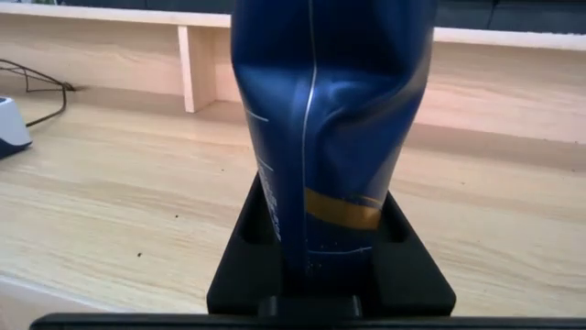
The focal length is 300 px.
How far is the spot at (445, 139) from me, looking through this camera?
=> 50.1 cm
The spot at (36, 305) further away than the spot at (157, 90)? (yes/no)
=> No
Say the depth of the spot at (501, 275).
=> 25.5 cm
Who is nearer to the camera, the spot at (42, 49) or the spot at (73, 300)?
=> The spot at (73, 300)
